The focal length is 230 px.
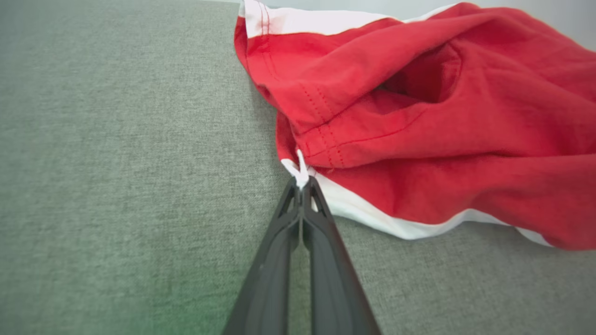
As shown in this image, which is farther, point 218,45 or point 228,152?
point 218,45

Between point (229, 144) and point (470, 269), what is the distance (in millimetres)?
141

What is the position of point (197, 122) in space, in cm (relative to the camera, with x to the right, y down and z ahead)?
(-5.6, -2.1, 12.9)

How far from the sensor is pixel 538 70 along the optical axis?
3.84 inches

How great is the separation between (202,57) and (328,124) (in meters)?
0.120

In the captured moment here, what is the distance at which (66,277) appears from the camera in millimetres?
81

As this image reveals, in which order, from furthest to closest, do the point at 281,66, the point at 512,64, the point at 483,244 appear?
1. the point at 281,66
2. the point at 483,244
3. the point at 512,64

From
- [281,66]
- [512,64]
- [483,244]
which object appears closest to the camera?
[512,64]

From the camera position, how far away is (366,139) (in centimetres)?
9.9

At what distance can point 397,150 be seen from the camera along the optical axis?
9.8 cm

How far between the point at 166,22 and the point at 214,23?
0.041 m

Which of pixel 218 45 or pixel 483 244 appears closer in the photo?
pixel 483 244

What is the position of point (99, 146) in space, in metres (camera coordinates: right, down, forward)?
(-0.098, -0.006, 0.110)

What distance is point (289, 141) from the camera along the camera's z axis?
11.7 centimetres

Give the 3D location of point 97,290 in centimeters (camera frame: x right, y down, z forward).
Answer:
(-7.5, 4.9, 8.1)

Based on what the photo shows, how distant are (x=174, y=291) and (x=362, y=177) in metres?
0.095

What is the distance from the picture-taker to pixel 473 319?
3.92 inches

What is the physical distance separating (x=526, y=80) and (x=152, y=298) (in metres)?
0.172

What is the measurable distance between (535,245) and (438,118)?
0.112m

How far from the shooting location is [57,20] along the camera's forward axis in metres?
0.176

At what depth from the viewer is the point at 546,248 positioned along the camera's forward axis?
0.418 feet

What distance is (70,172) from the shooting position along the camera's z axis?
0.331 ft

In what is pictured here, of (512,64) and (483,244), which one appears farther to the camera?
(483,244)
